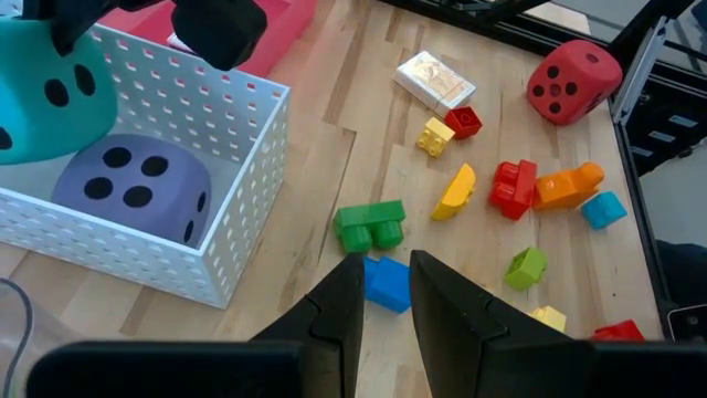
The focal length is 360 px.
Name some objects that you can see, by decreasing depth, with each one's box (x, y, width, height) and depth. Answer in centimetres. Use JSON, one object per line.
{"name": "white card box", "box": [393, 51, 83, 67], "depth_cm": 46.3}
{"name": "red toy block", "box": [445, 106, 38, 33], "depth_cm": 43.9}
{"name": "blue toy block", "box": [581, 191, 46, 39], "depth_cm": 40.6}
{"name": "yellow toy block", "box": [416, 117, 38, 40], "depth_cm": 40.5}
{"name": "orange toy block", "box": [534, 163, 70, 47], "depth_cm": 39.6}
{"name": "red toy block", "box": [488, 160, 49, 61], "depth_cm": 38.6}
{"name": "yellow toy block", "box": [431, 164, 45, 57], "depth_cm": 36.4}
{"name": "green toy block", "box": [504, 248, 43, 43], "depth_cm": 33.7}
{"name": "green toy block", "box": [334, 200, 71, 53], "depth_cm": 32.5}
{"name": "white perforated plastic basket", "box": [0, 27, 289, 281], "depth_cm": 30.7}
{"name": "blue toy block", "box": [365, 256, 46, 57], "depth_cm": 30.3}
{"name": "purple foam die", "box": [52, 134, 159, 113], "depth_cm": 24.3}

